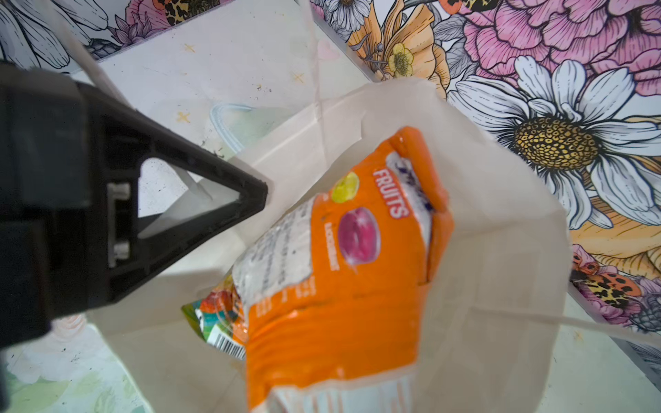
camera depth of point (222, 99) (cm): 40.7
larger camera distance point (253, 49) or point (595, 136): point (253, 49)
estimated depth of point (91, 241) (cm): 7.0
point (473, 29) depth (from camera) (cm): 34.8
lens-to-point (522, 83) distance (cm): 34.4
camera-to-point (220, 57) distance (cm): 42.7
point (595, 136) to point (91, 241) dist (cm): 52.6
